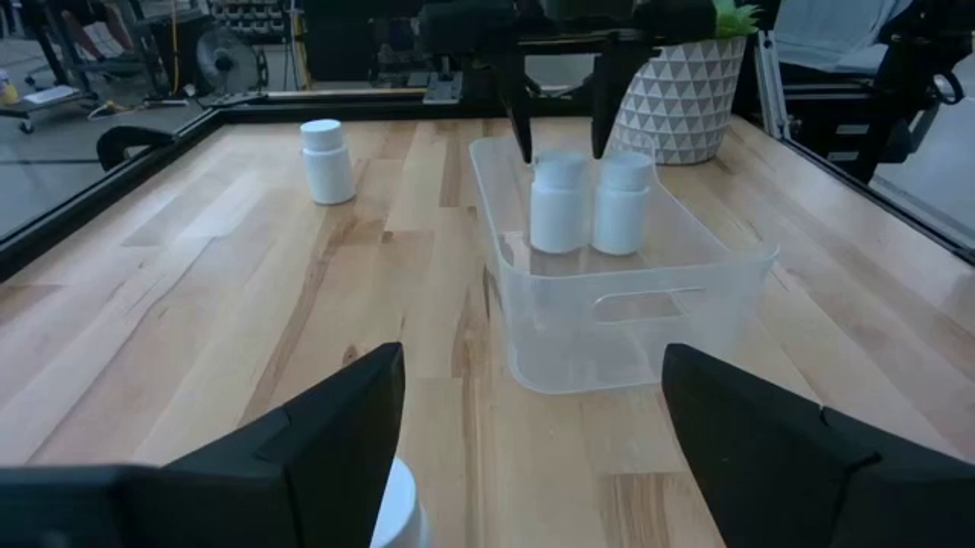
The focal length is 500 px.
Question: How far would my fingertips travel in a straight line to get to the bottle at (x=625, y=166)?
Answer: 0.278 m

